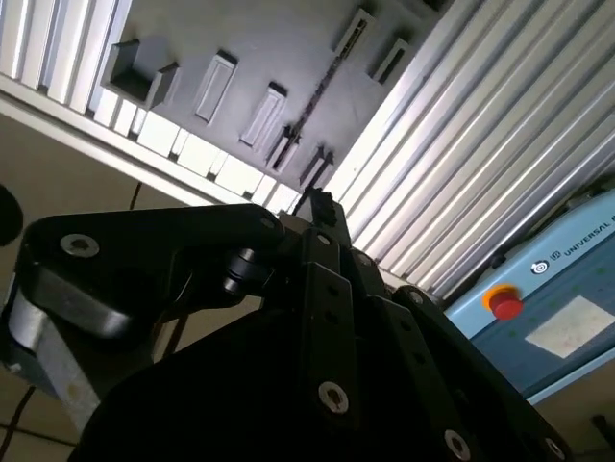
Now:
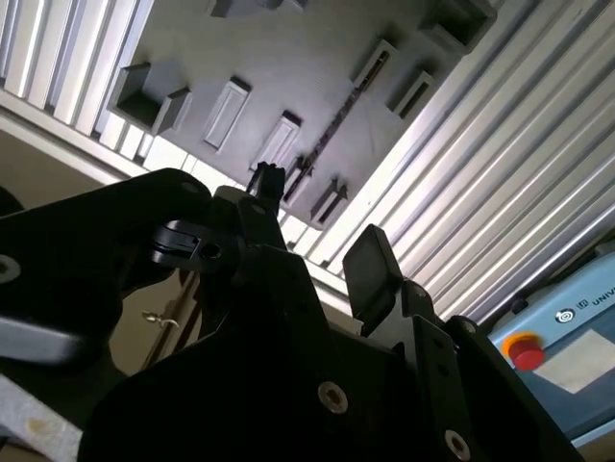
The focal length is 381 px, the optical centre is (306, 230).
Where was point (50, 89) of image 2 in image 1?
[42, 68]
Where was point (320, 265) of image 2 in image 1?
hidden
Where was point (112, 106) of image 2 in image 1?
[105, 82]
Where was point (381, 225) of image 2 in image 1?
[366, 190]
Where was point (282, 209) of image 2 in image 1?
[272, 177]
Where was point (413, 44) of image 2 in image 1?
[389, 12]
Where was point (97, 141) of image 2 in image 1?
[92, 119]
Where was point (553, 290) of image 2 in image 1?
[528, 244]
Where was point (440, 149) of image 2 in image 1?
[419, 114]
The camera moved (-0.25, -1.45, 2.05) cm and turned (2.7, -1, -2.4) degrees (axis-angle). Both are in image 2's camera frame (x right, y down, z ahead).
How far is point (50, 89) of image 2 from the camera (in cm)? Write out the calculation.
In image 1: (42, 68)
Lens distortion: small
Without the rotation = (42, 68) rotated by (-2.7, 1, 2.4) degrees = (63, 80)
Shift in x = 63 - 50 = 13 px
Pixels from centre = 63 - 306 = -243 px
Depth = (focal length * move right - pixels from centre * move ahead) / shift = (381 * (-0.25) - (-243) * 2.05) / 13 = (-95.25 - (-498.15)) / 13 = 402.9 / 13 = 31.0 cm
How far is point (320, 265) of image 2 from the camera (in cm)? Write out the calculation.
In image 1: hidden, so can't triangulate
Estimated depth: about 38.2 cm
